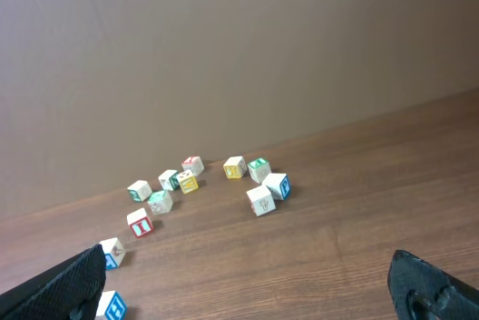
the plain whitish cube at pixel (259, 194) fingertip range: 33.1 centimetres
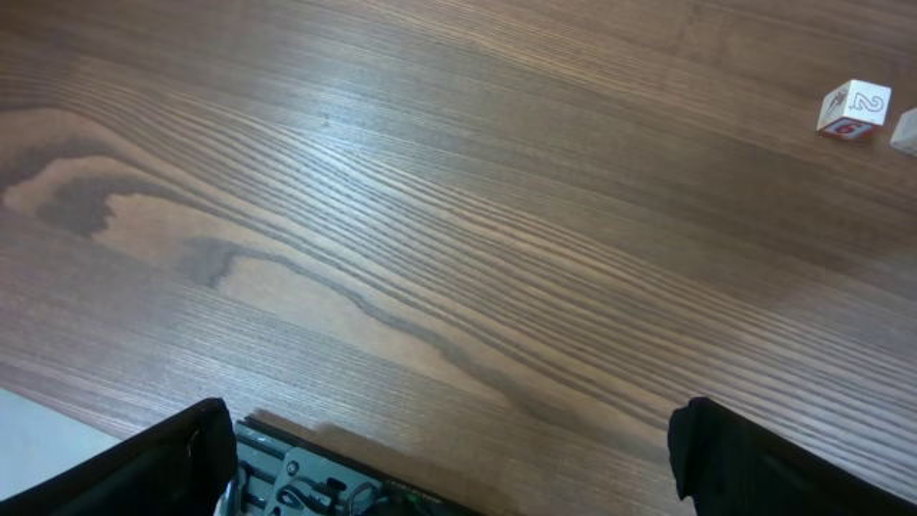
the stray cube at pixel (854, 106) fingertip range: 41.5 centimetres
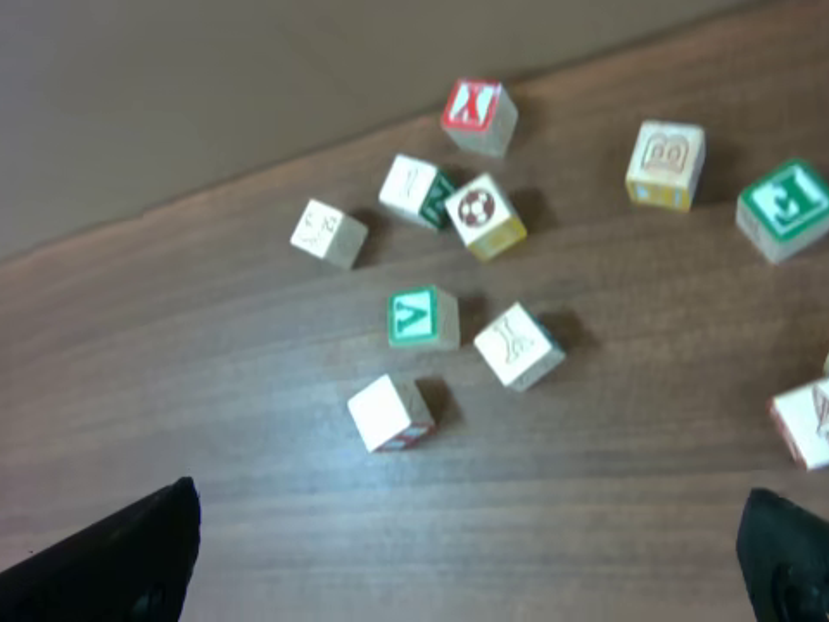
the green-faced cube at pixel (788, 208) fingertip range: 21.3 centimetres
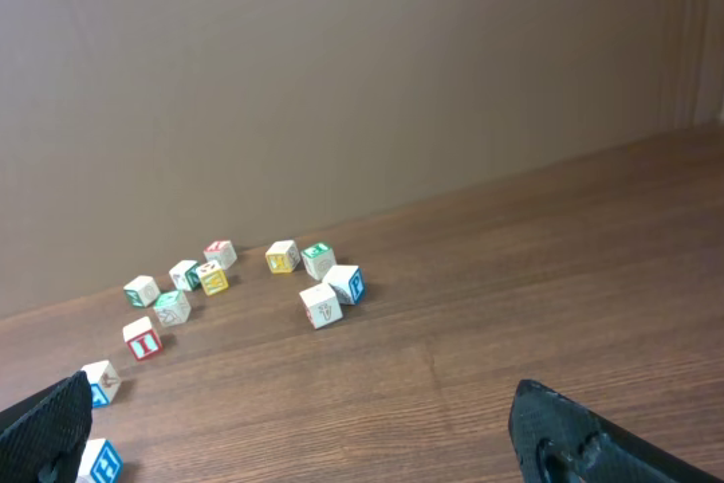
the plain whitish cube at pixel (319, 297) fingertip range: 32.9 centimetres
